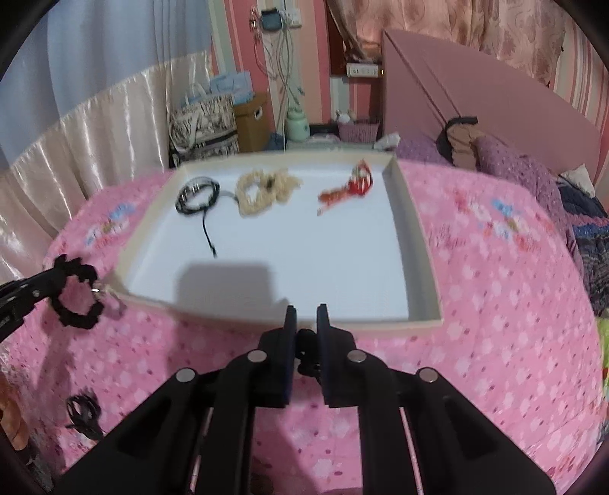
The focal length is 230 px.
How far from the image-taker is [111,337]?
0.189 m

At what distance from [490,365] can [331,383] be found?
0.187 m

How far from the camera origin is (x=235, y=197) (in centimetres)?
30.8

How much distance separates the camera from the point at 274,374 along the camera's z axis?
68 mm

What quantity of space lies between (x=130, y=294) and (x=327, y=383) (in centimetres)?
26.9

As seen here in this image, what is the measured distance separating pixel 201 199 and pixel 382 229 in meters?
0.252

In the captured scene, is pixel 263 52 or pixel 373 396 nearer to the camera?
pixel 373 396

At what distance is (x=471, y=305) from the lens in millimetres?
179

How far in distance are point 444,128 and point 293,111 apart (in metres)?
0.723

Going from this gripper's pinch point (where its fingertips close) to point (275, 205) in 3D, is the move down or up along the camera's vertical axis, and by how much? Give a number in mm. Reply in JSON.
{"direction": "up", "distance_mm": 93}

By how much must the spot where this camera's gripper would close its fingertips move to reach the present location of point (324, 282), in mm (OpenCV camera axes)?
(18, -6, 90)

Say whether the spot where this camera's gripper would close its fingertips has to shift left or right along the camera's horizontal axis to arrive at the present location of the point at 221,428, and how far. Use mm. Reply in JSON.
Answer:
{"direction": "left", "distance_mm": 21}

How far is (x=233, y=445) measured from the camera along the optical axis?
0.124 feet

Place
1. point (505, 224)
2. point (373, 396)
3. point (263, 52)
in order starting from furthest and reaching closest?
1. point (263, 52)
2. point (505, 224)
3. point (373, 396)

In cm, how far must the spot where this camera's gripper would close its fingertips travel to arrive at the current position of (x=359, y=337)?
7.3

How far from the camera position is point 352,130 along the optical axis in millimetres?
967

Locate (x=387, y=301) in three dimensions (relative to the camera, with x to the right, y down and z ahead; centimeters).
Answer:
(7.5, 4.7, 20.0)

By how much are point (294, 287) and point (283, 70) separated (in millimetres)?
1083

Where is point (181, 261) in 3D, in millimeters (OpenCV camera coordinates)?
(-144, 13, 248)

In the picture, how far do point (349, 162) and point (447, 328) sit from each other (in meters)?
0.246

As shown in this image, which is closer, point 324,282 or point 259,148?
point 324,282

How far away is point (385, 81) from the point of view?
75.5 cm

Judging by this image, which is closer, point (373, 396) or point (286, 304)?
point (373, 396)

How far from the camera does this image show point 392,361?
6.59 inches

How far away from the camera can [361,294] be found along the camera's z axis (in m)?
0.208

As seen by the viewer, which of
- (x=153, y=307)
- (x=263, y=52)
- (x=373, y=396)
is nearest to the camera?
(x=373, y=396)

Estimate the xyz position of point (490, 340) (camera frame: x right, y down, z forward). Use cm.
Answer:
(17.2, 8.4, 15.4)
